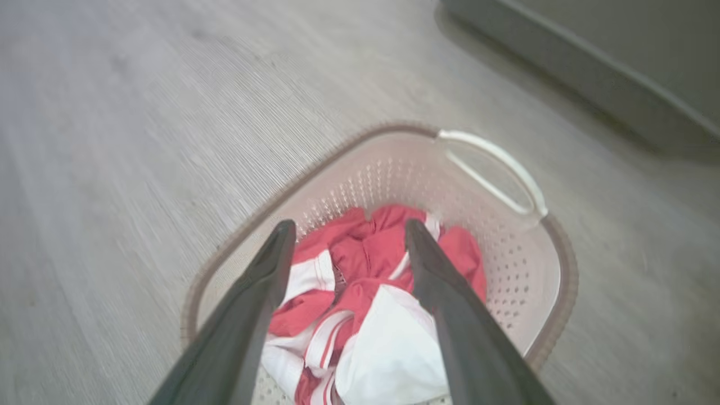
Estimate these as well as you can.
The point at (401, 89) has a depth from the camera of 526 millimetres.
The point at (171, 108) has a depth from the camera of 525 millimetres.
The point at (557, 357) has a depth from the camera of 336 millimetres.
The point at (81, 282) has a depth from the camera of 394 millimetres.
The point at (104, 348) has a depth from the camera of 358 millimetres.
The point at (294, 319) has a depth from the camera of 284 millimetres.
